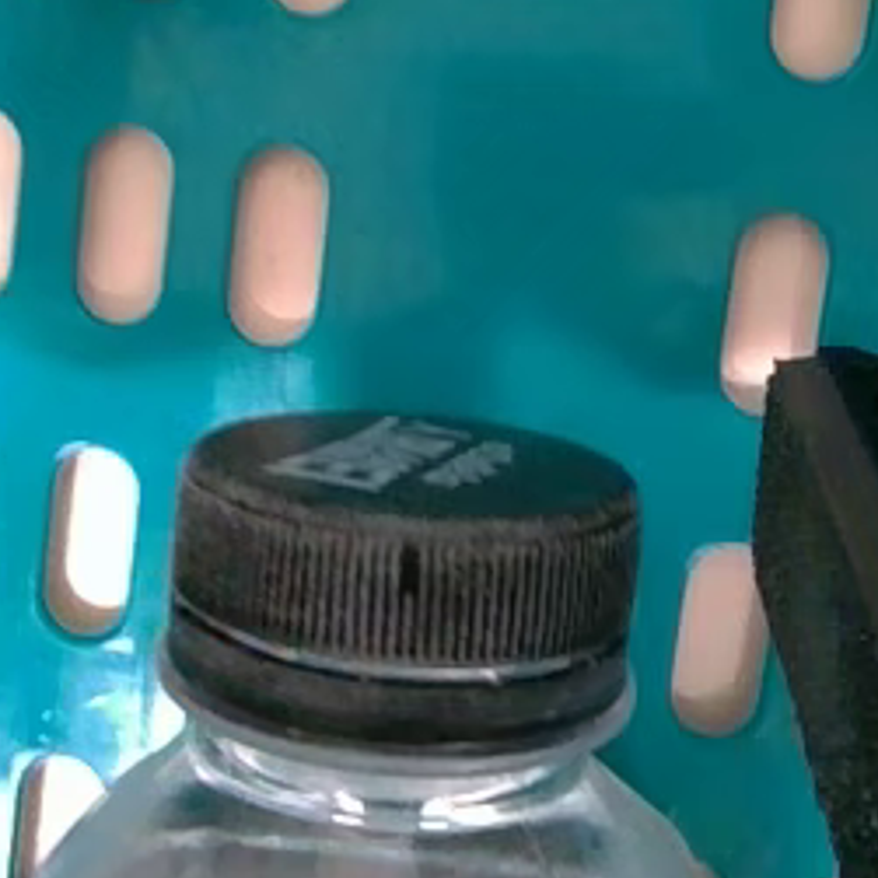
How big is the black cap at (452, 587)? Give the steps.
Physical span ≈ 3.7 cm
Endpoints: (172, 559), (631, 605)
Apparent span = √((631 - 172)² + (605 - 559)²) = 461 px
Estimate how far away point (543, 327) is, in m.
0.153
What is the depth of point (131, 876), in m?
0.108
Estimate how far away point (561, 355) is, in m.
0.153
